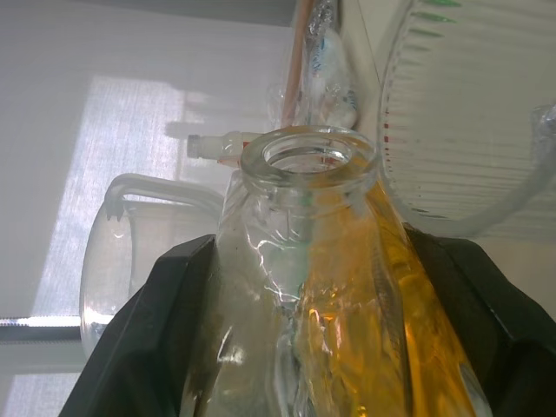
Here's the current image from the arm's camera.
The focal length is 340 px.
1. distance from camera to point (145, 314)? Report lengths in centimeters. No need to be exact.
around 6 cm
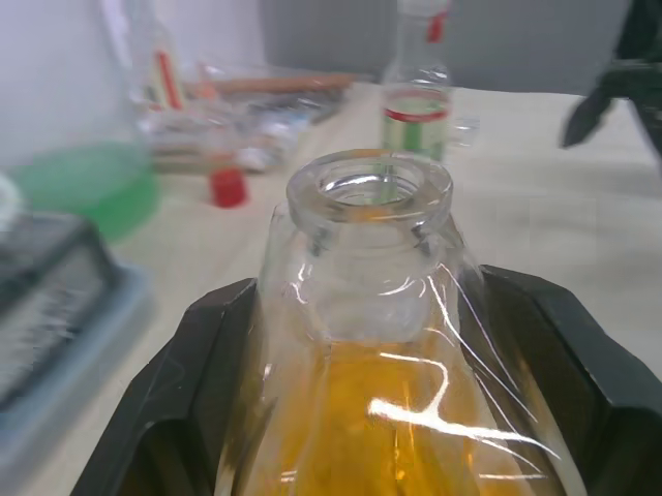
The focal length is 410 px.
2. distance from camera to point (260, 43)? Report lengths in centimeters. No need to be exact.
around 94 cm
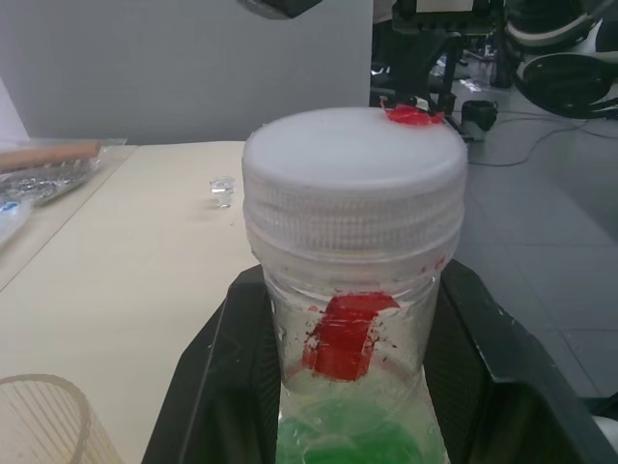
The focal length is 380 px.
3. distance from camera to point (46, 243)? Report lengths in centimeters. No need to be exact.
around 38 cm
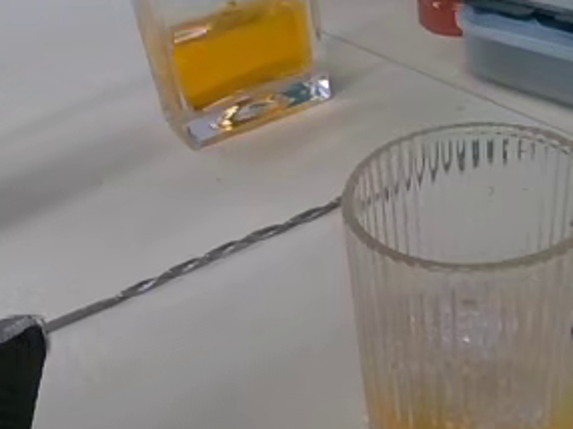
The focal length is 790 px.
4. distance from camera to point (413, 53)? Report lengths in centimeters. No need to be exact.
around 51 cm
